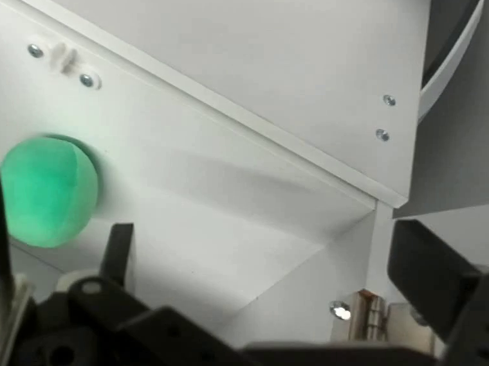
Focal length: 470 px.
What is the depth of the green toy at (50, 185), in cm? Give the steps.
Physical size ≈ 6.6 cm
Edge pixels: (44, 136), (58, 246)
Size in the image = √((58 - 44)² + (246 - 136)²) = 111 px
Distance = focal length × physical size / size in the image = 470 × 6.6 / 111 = 27.9 cm
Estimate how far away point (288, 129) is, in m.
0.23
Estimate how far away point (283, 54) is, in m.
0.26
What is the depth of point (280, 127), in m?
0.23
